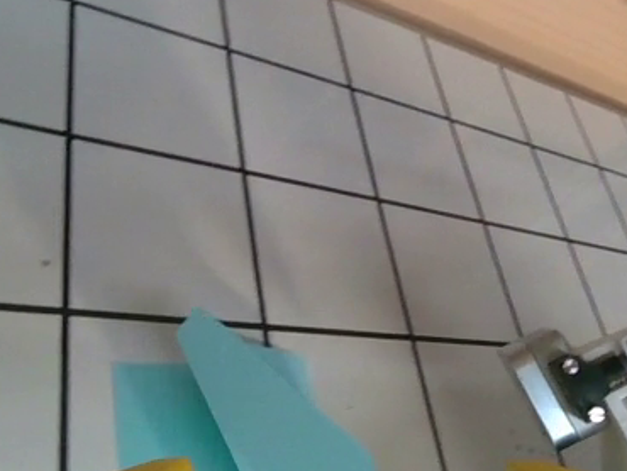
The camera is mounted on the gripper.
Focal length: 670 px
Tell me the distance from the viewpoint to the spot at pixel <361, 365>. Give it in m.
~0.37 metres
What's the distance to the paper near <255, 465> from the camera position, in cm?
~28 centimetres
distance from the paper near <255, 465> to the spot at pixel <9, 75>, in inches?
~9 inches
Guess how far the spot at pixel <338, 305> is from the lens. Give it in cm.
~38 centimetres
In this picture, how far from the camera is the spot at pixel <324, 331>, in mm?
~369 millimetres
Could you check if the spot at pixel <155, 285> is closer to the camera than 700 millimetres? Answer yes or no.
yes
